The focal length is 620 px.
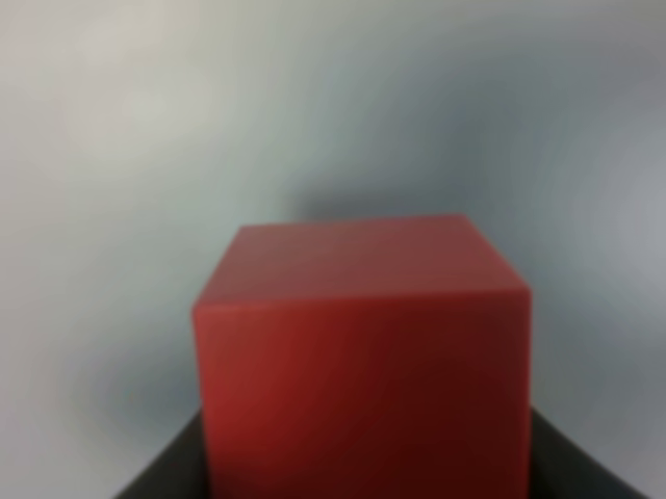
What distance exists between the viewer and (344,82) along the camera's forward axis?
0.526 ft

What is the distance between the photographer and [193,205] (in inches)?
6.40

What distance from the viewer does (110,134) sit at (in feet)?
0.510

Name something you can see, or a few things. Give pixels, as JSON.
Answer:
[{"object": "scattered red cube", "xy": [364, 364]}]

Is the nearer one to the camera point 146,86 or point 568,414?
point 146,86

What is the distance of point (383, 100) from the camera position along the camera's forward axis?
0.163 meters

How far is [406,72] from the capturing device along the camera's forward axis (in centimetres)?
16.2

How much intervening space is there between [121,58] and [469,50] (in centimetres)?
8.7

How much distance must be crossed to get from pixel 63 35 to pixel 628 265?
0.161m

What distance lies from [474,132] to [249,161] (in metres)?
0.060

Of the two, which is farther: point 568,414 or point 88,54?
point 568,414

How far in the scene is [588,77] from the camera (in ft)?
0.542

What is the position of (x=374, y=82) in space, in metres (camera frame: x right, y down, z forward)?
(0.011, -0.044, 0.162)

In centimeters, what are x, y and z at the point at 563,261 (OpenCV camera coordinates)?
(6.6, 0.2, 17.8)

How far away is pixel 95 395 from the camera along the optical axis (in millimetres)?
176

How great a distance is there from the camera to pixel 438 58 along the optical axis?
162mm

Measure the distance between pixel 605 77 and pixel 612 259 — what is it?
5.0 centimetres
